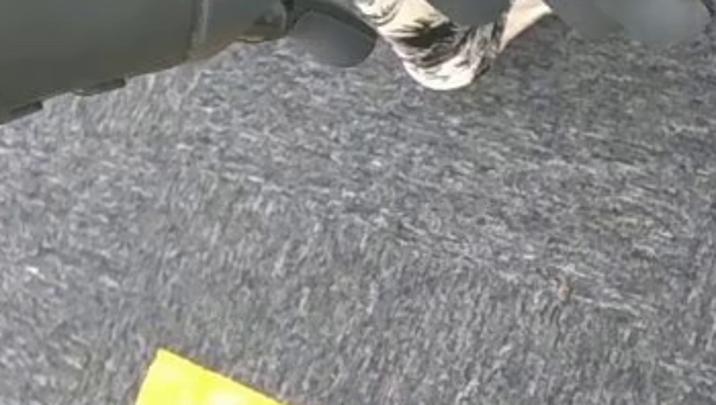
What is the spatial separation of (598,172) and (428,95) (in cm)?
15.9

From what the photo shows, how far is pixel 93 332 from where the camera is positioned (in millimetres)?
814

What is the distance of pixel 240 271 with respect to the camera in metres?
0.763

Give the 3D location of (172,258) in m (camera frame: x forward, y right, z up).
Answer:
(0.796, -0.158, -0.050)

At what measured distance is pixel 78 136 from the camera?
34.62 inches

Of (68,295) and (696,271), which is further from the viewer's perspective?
(68,295)

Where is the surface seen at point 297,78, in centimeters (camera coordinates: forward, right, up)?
(78.8, -4.9, 10.6)

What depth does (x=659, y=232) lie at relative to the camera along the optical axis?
620 millimetres

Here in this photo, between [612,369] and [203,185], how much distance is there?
1.287 feet

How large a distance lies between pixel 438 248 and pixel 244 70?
0.256 m

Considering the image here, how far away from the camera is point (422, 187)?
0.709 m

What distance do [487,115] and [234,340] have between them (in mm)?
280

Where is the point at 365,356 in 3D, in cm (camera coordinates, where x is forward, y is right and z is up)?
(69.3, 0.7, -12.2)

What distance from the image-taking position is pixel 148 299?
79.6cm

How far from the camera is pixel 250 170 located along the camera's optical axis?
784mm

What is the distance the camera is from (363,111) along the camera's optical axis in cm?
75.1

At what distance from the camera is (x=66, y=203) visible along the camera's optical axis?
0.864 metres

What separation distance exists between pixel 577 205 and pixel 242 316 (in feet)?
0.964

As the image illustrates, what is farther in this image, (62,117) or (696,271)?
(62,117)

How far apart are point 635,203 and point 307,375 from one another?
29.1 centimetres

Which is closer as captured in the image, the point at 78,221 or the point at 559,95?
the point at 559,95
